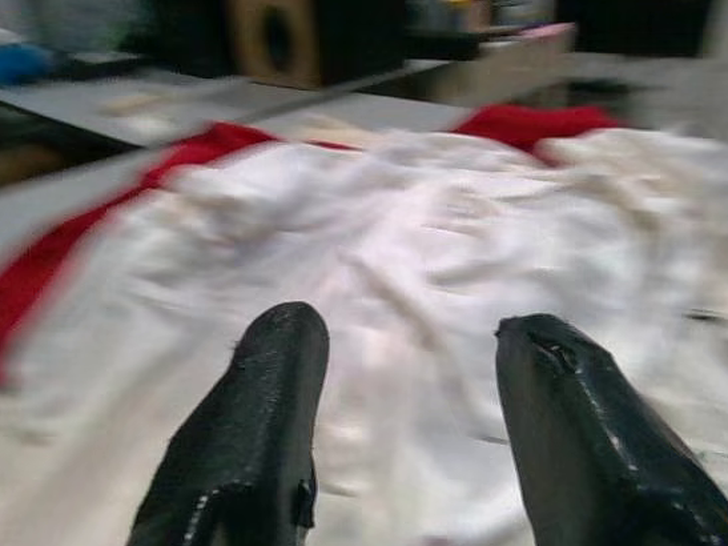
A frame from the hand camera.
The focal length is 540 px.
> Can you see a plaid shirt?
No.
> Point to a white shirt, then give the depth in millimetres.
(389, 235), 270 millimeters
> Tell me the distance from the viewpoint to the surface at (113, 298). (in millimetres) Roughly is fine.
249 millimeters.
